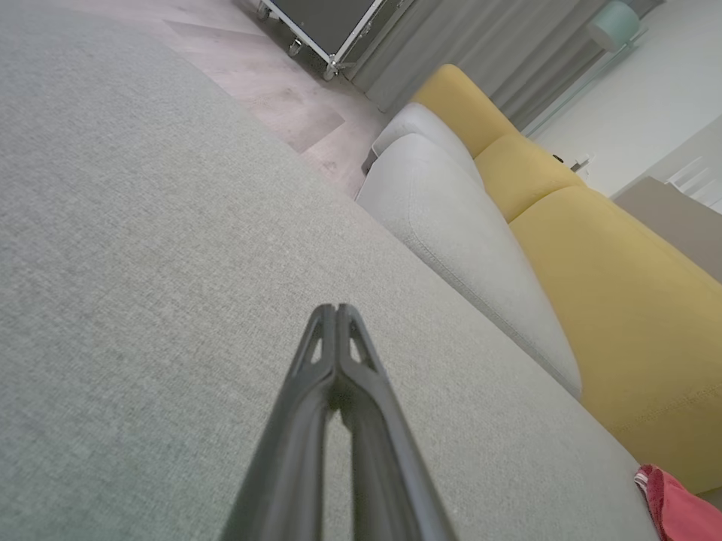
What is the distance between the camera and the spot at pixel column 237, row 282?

200 millimeters

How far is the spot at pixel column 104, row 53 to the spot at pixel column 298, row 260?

227 millimeters

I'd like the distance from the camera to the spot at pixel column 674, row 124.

1780 millimeters

